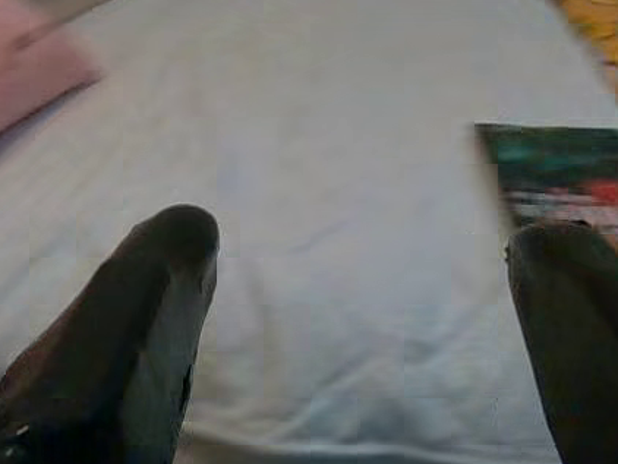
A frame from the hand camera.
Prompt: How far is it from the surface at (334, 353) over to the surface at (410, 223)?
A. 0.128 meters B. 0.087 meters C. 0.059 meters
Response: A.

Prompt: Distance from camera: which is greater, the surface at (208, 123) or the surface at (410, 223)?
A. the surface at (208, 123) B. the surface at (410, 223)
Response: A.

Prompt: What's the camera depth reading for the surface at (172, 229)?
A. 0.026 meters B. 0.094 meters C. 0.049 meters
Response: B.

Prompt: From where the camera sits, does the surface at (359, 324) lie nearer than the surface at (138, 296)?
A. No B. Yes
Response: A.

